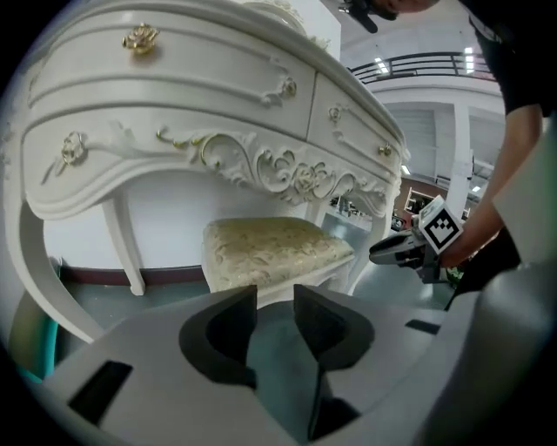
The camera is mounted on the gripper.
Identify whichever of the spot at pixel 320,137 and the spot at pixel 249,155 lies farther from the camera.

the spot at pixel 320,137

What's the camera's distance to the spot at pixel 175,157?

around 9.4 centimeters

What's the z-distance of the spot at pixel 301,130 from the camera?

around 13.9 centimeters

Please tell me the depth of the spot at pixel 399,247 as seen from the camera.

around 20.4 centimeters

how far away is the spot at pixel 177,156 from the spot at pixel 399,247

around 36.8 centimeters

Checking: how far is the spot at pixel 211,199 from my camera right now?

around 49.5 centimeters

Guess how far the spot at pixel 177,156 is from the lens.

around 9.5 centimeters

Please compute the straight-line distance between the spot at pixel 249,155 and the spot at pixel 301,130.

around 7.6 centimeters

